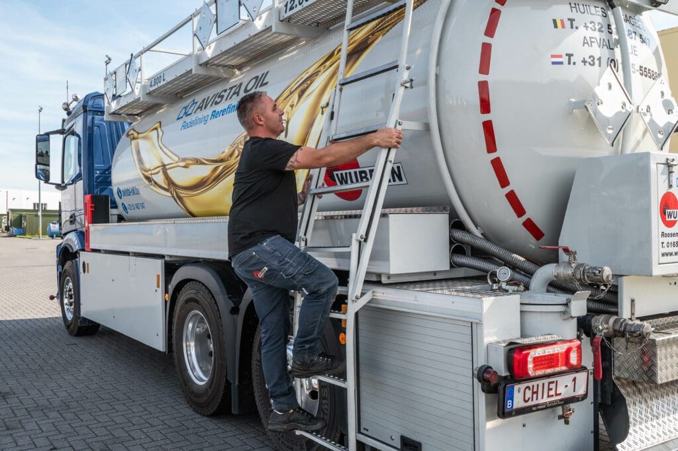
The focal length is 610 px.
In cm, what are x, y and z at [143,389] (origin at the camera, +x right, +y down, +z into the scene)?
(-178, 149, 559)

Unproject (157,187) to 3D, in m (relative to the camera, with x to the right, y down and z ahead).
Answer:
(-1.82, -0.38, 6.16)

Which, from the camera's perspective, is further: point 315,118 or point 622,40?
point 315,118

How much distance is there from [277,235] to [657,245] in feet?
5.78

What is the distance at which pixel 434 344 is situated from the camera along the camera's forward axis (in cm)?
267

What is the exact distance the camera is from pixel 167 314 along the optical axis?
530 cm

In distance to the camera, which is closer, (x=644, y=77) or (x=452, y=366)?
(x=452, y=366)

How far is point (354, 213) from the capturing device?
335 cm

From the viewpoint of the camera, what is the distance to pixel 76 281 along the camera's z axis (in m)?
7.95

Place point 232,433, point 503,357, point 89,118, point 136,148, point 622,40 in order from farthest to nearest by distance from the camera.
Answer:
point 89,118
point 136,148
point 232,433
point 622,40
point 503,357

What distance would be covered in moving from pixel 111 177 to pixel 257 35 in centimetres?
393

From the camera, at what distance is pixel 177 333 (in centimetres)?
511

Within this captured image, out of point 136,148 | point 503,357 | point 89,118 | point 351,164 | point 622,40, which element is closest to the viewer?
point 503,357

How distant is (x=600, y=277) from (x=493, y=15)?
1.35 metres

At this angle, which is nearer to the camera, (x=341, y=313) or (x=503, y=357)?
(x=503, y=357)

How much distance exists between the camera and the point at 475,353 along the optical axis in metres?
2.48

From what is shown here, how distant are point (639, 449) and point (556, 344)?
747mm

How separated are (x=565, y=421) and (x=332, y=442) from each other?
3.86ft

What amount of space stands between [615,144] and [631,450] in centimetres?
144

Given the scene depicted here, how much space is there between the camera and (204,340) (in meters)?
4.99

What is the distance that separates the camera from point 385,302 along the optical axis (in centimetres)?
292

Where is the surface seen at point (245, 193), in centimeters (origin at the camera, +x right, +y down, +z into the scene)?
(-50, -17, 327)

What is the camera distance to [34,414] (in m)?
4.88
